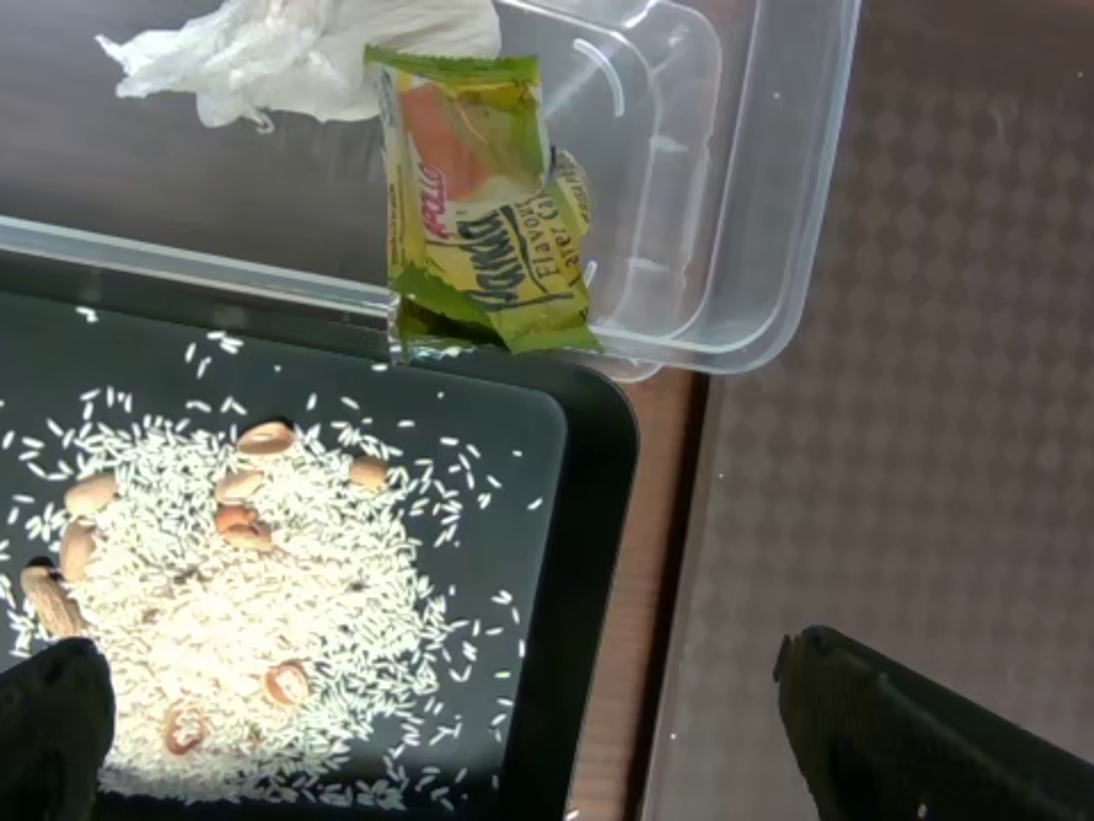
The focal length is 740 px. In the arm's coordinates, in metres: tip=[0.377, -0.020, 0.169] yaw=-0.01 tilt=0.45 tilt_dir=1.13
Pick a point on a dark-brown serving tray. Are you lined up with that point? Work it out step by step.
Dark-brown serving tray: at (981, 343)
Going straight down, the gripper lands at: (338, 482)
Offset right in the image ≈ 0.270 m
Offset up in the image ≈ 0.056 m
Image right, in the arm's axes = (cos(yaw), sin(yaw)) = (cos(-0.01), sin(-0.01)) = (1.000, -0.010)
Image up, in the arm's axes = (-sin(yaw), cos(yaw)) = (0.010, 1.000)
Move = offset right × image right + offset up × image up = 0.270 × (1.000, -0.010) + 0.056 × (0.010, 1.000) = (0.271, 0.053) m
New position = tip + move = (0.377, -0.020) + (0.271, 0.053) = (0.648, 0.033) m
Length of the move = √(0.271² + 0.053²) = 0.276 m
Lined up (within 0.02 m)? 0.276 ≥ 0.02, so no
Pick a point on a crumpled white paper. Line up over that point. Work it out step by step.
Crumpled white paper: at (251, 55)
Going straight down, the gripper lands at: (338, 482)
Offset right in the image ≈ -0.028 m
Offset up in the image ≈ 0.129 m
Image right, in the arm's axes = (cos(yaw), sin(yaw)) = (cos(-0.01), sin(-0.01)) = (1.000, -0.010)
Image up, in the arm's axes = (-sin(yaw), cos(yaw)) = (0.010, 1.000)
Move = offset right × image right + offset up × image up = -0.028 × (1.000, -0.010) + 0.129 × (0.010, 1.000) = (-0.027, 0.129) m
New position = tip + move = (0.377, -0.020) + (-0.027, 0.129) = (0.350, 0.109) m
Length of the move = √((-0.027)² + 0.129²) = 0.132 m
Already lined up (within 0.02 m)? 0.132 ≥ 0.02, so no
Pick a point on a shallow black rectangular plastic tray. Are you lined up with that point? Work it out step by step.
Shallow black rectangular plastic tray: at (591, 596)
Going straight down, the gripper lands at: (338, 482)
Offset right in the image ≈ 0.087 m
Offset up in the image ≈ -0.038 m
Image right, in the arm's axes = (cos(yaw), sin(yaw)) = (cos(-0.01), sin(-0.01)) = (1.000, -0.010)
Image up, in the arm's axes = (-sin(yaw), cos(yaw)) = (0.010, 1.000)
Move = offset right × image right + offset up × image up = 0.087 × (1.000, -0.010) + (-0.038) × (0.010, 1.000) = (0.087, -0.039) m
New position = tip + move = (0.377, -0.020) + (0.087, -0.039) = (0.464, -0.059) m
Length of the move = √(0.087² + (-0.039)²) = 0.095 m
Lined up (within 0.02 m)? 0.095 ≥ 0.02, so no
